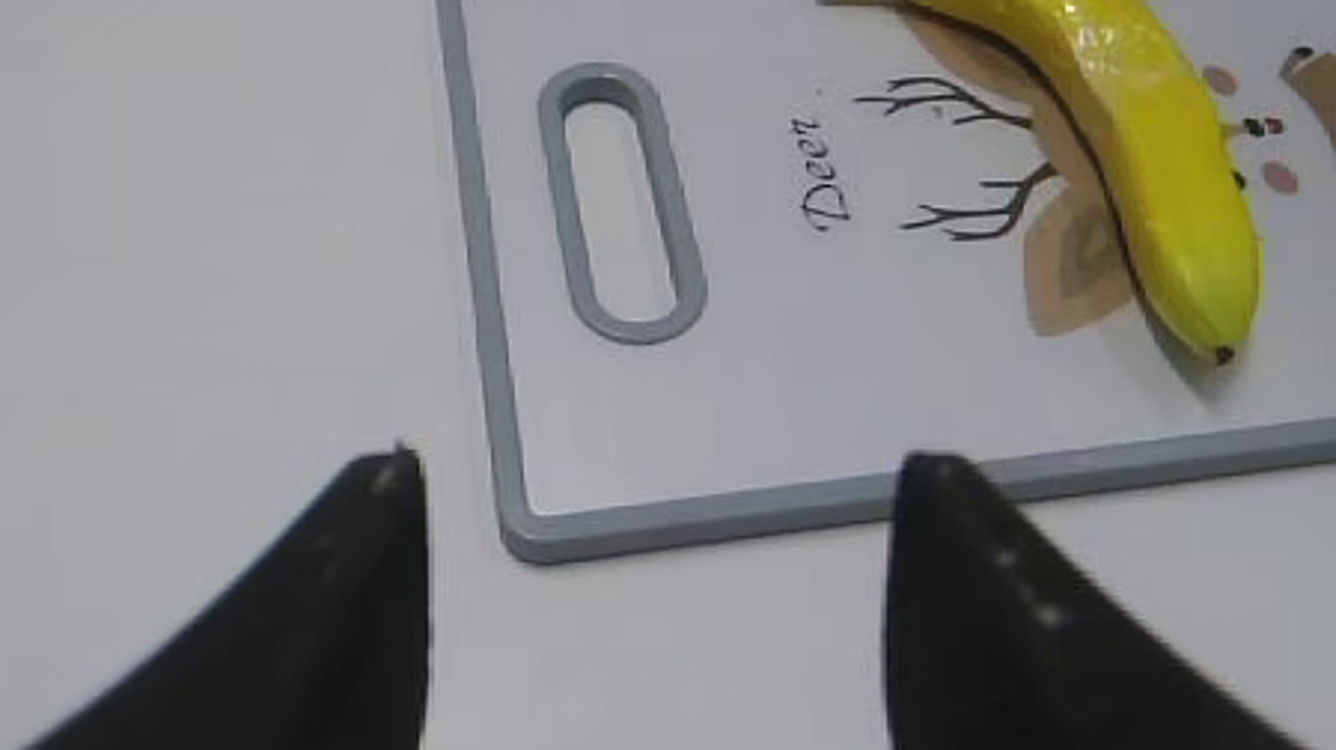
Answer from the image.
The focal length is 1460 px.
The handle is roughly 40 mm across.
